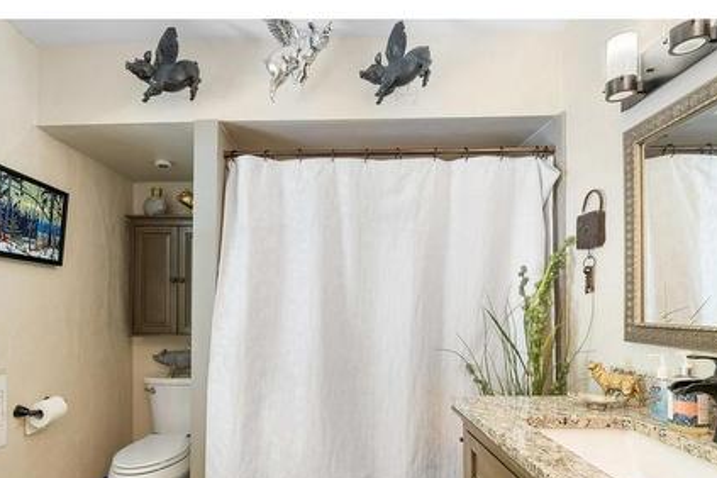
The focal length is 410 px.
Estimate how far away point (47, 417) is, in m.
1.838
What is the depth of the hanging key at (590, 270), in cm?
160.4
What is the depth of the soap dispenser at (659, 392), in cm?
114.7
